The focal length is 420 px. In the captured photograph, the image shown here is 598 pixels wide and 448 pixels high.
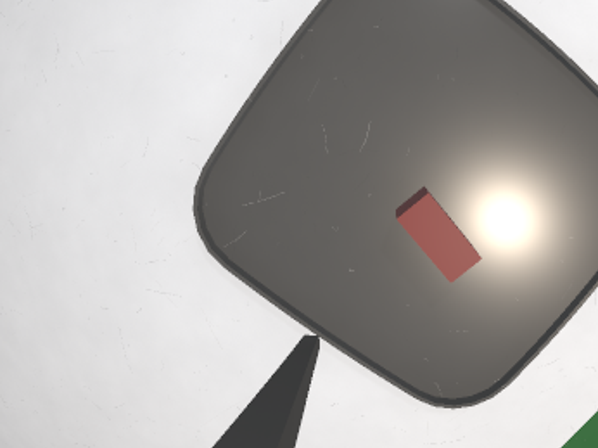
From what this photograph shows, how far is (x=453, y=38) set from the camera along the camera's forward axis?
196mm

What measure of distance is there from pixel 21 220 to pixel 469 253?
32.6 cm

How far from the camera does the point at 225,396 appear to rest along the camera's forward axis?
28.0 centimetres

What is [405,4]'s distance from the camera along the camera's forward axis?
19.7 centimetres

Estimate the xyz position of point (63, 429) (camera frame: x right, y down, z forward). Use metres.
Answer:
(-0.246, 0.200, 0.340)

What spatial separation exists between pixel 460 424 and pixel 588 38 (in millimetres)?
264

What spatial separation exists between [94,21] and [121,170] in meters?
0.105

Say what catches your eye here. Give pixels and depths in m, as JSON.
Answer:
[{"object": "tray", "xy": [443, 123], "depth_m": 0.207}, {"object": "block", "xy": [438, 234], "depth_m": 0.196}]

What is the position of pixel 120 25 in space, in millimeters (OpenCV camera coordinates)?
(-123, -127, 237)

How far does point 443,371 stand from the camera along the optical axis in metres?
0.239

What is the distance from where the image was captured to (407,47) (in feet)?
0.664

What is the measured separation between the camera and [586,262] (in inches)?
8.06

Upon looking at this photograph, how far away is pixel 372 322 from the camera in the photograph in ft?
0.790

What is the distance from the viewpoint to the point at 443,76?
202 millimetres

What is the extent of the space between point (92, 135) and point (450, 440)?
0.324 m
